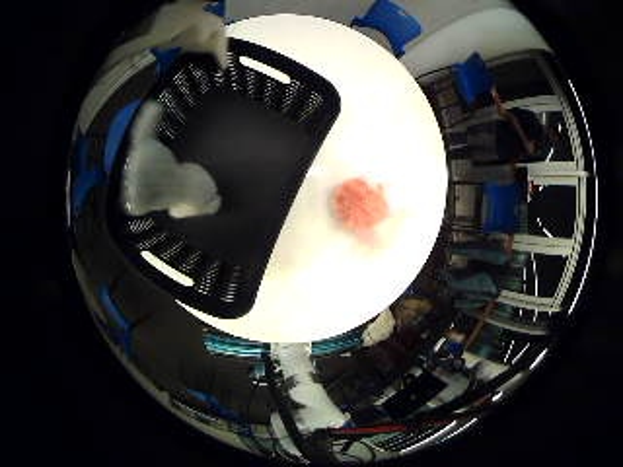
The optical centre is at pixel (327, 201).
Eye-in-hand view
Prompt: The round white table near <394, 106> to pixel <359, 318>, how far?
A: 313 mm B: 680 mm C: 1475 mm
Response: B

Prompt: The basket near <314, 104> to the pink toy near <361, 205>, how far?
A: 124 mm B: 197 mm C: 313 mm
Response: B

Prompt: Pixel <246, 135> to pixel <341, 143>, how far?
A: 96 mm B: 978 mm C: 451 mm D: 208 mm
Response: D

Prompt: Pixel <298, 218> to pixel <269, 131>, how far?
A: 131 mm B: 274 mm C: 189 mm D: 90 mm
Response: C

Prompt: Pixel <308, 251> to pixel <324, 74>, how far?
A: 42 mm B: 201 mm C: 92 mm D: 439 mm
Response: D

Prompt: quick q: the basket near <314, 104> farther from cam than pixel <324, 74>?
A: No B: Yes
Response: A

